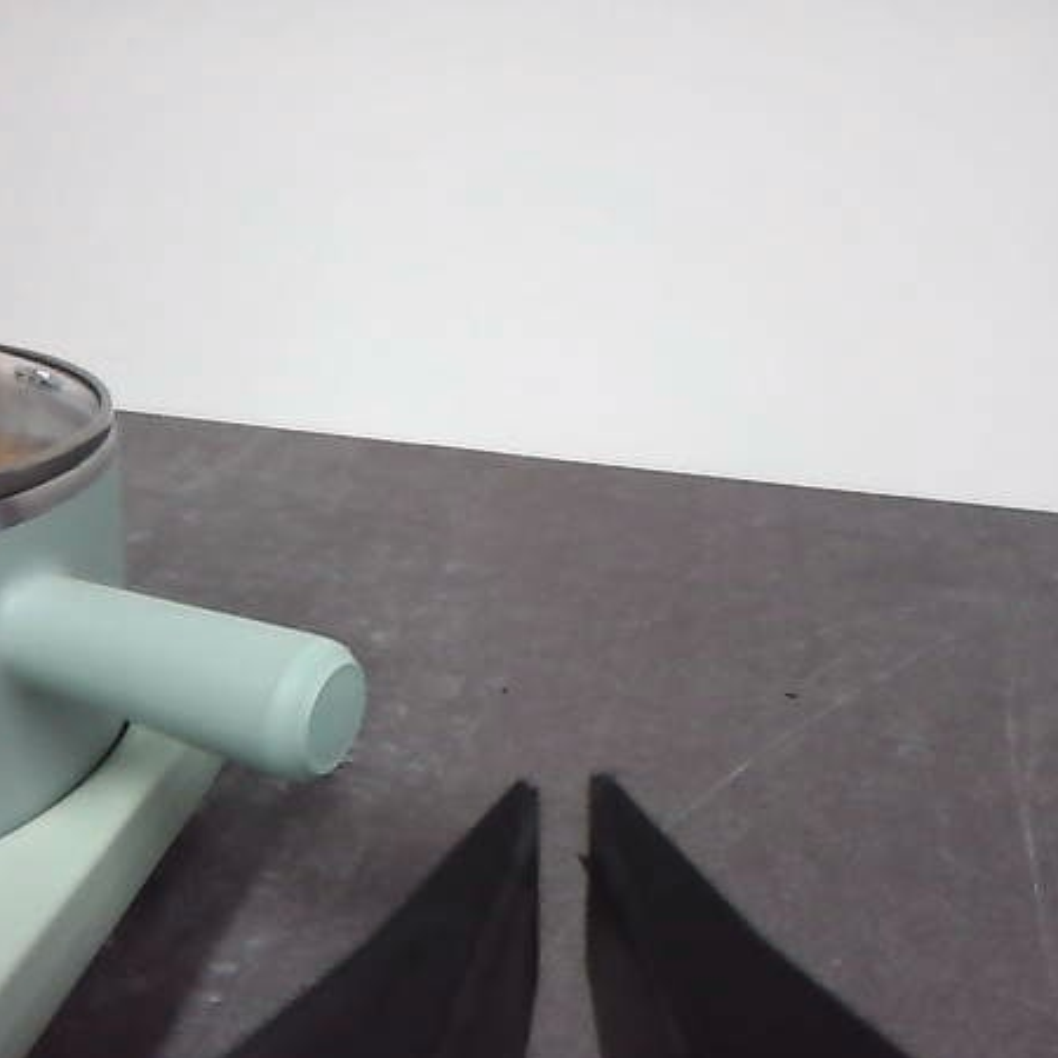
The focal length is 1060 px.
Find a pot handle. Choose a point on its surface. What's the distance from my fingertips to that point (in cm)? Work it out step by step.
Where the fingertips would meet: at (567, 815), depth ≈ 12.3 cm
Pot handle: at (266, 694), depth ≈ 21.7 cm
Forward = object depth − fingertip depth = 21.7 − 12.3 = 9.4 cm
Right of the fingertips ≈ -6.1 cm
Down from the fingertips ≈ -0.2 cm
Distance = √(forward² + right² + down²) = √(9.4² + (-6.1)² + (-0.2)²) = 11.2 cm
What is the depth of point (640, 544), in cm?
61.8
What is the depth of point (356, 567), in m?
0.557
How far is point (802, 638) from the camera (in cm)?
52.6
